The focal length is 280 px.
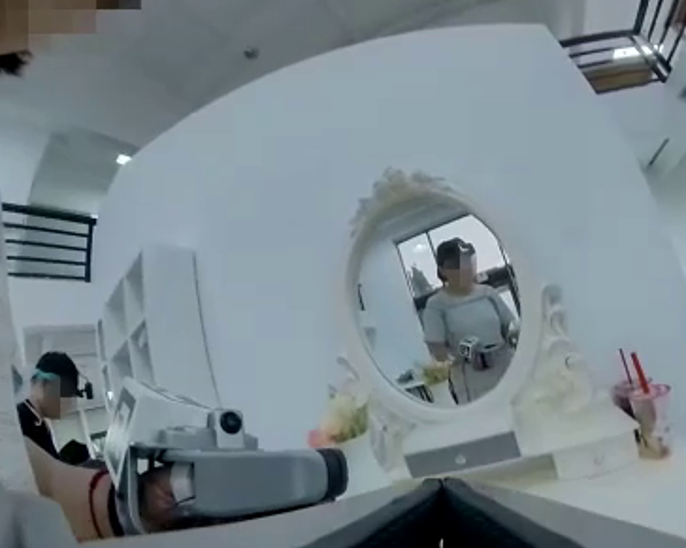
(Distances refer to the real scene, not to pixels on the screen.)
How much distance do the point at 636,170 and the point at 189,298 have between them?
1709 mm

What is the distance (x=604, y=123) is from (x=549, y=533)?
0.947 m

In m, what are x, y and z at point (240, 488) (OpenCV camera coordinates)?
(-0.053, 0.092, 0.110)

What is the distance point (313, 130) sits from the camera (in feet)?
3.689

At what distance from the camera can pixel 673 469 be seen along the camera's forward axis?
0.186 m

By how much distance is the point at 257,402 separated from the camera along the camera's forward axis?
104.3 centimetres

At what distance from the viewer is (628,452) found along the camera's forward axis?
0.280 m

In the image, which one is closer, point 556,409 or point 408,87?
point 556,409

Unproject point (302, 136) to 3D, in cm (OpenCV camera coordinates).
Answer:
(-17.5, -53.7, 115.6)

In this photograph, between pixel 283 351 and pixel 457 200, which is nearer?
pixel 457 200

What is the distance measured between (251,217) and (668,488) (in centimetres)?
147.4

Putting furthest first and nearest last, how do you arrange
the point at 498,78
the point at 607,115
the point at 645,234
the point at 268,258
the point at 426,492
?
the point at 268,258 → the point at 498,78 → the point at 607,115 → the point at 645,234 → the point at 426,492

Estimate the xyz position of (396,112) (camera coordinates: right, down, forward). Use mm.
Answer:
(146, -538, 913)

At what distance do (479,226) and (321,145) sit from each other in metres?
0.668

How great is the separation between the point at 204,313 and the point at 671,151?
4.414 meters

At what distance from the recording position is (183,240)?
154.5 cm

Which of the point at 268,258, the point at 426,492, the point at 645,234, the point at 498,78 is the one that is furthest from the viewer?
the point at 268,258

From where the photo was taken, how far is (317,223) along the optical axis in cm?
99.9

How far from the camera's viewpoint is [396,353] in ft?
2.584

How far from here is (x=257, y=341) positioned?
1084 millimetres

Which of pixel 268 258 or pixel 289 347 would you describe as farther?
pixel 268 258

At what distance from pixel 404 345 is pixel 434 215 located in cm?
37.8

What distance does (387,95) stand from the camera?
3.142ft
